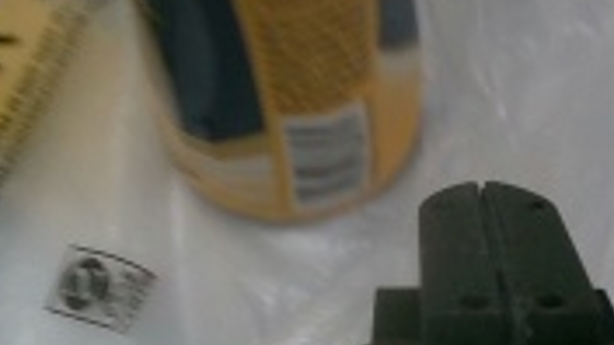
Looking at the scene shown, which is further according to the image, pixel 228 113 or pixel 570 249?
pixel 228 113

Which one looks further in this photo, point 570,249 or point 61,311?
point 61,311

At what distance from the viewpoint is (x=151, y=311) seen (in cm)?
16.7

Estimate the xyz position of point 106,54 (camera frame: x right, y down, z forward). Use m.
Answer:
(-0.049, -0.029, 0.198)

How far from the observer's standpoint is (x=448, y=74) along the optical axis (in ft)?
0.624

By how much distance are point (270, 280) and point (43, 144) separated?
0.208 feet

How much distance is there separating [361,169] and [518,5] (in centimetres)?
7.5

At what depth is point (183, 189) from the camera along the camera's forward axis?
179 millimetres

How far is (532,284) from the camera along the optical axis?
82 millimetres

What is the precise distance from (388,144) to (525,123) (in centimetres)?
4.2

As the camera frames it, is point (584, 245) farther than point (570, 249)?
Yes

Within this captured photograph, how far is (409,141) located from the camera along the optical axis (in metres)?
0.173

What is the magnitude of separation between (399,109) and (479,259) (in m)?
0.073

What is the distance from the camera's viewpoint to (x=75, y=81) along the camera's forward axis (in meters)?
0.194

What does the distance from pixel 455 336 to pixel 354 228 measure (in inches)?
3.74

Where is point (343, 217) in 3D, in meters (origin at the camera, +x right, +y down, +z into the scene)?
(0.009, 0.010, 0.174)

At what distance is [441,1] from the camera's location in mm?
201

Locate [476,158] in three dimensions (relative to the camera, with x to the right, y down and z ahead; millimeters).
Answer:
(41, -3, 180)

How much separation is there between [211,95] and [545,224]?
0.220ft

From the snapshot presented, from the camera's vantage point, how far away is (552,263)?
0.086 m

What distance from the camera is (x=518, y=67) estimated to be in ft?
0.626
